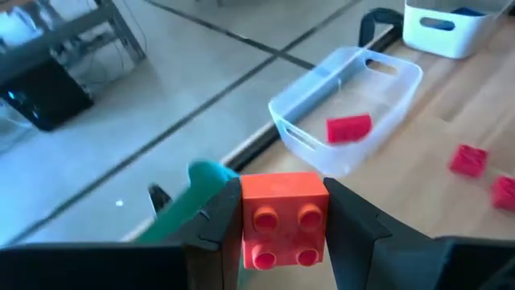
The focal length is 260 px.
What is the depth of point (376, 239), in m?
0.061
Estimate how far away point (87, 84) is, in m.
2.626
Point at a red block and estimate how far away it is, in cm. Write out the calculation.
Pixel: (349, 129)
Opposite edges: (328, 132), (371, 126)
Apparent size = √((371 - 328)² + (132 - 126)²) = 43 px
Real size ≈ 6.3 cm
Distance from the camera = focal length × real size / apparent size = 260 × 6.3 / 43 = 38.1 cm
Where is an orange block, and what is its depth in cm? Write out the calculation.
Pixel: (285, 196)
Opposite edges: (284, 173), (286, 264)
Apparent size = √((286 - 284)² + (264 - 173)²) = 91 px
Real size ≈ 3.5 cm
Distance from the camera = focal length × real size / apparent size = 260 × 3.5 / 91 = 10.0 cm
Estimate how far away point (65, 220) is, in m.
1.542
